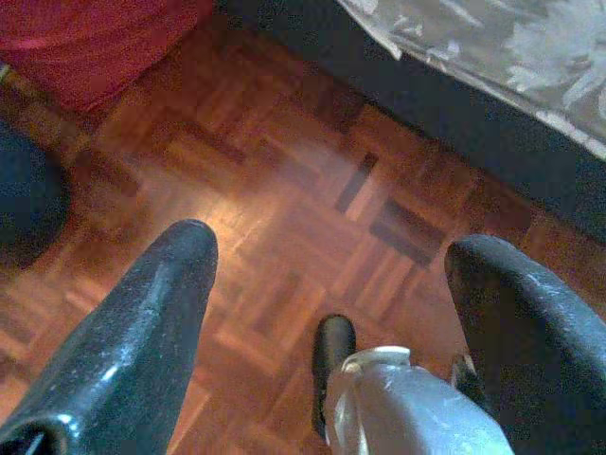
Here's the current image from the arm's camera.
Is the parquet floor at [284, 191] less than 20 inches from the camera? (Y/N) N
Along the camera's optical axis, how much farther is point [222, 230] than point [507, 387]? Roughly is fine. about 23 inches
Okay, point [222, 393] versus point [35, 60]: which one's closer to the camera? point [35, 60]
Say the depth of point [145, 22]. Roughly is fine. about 23 inches
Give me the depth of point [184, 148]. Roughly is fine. about 27 inches
